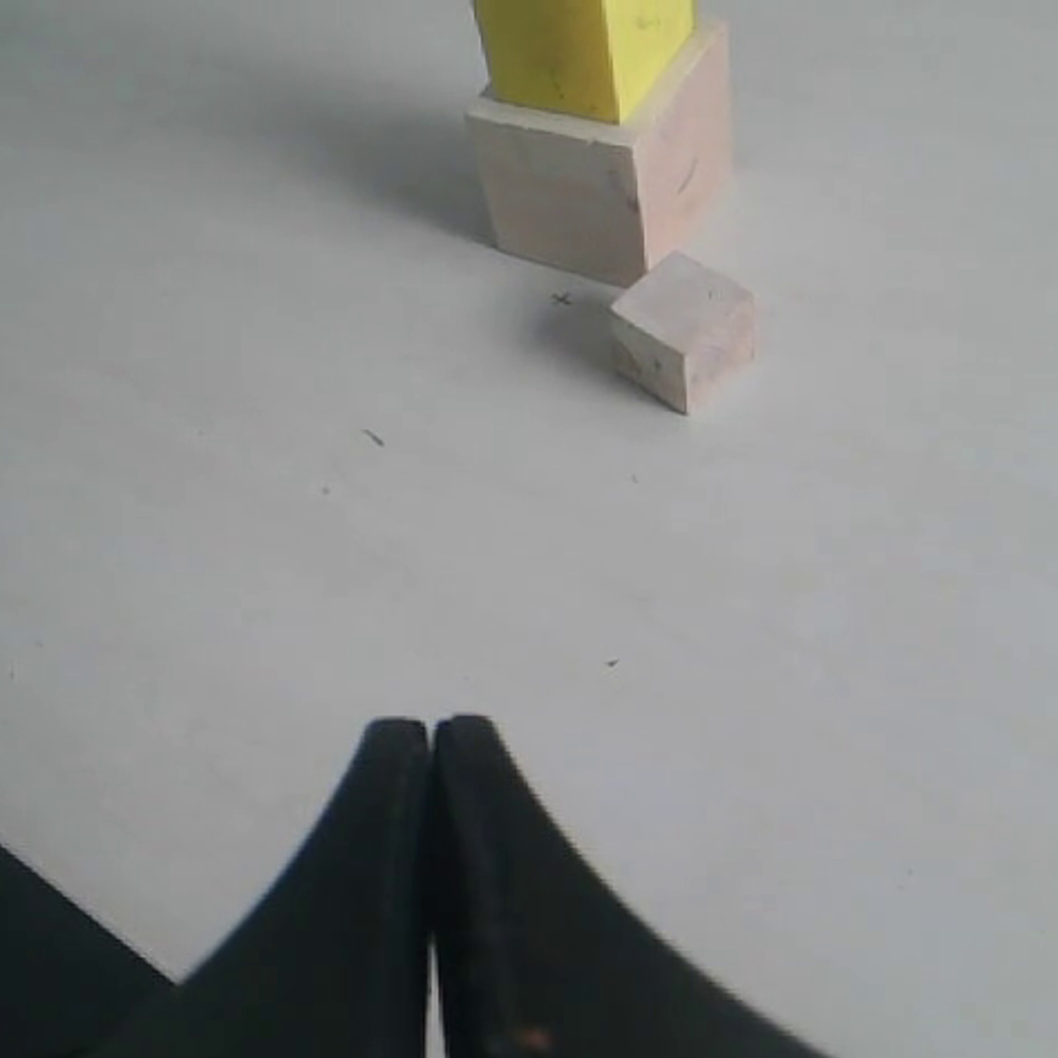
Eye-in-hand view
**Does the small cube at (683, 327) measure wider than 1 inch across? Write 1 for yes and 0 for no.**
1

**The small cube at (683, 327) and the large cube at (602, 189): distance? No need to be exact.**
Around 3 inches.

